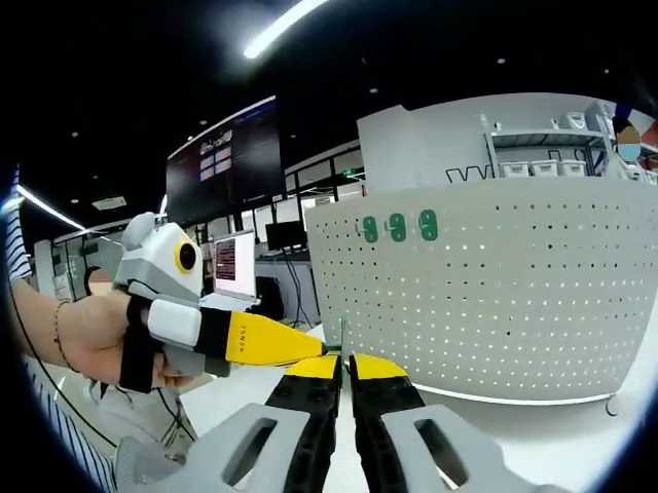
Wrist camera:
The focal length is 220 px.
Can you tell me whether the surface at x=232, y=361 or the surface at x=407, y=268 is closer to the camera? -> The surface at x=232, y=361
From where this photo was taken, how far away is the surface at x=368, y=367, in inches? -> 3.5in
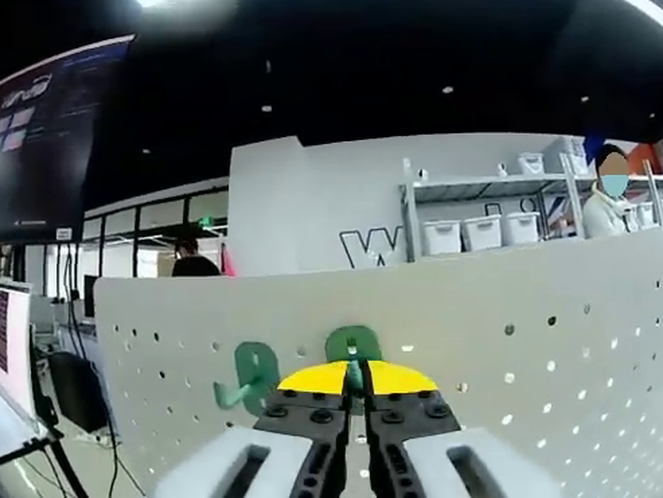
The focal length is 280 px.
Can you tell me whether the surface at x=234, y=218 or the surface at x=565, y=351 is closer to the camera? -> The surface at x=565, y=351
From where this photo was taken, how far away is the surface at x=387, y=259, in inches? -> 102.6in
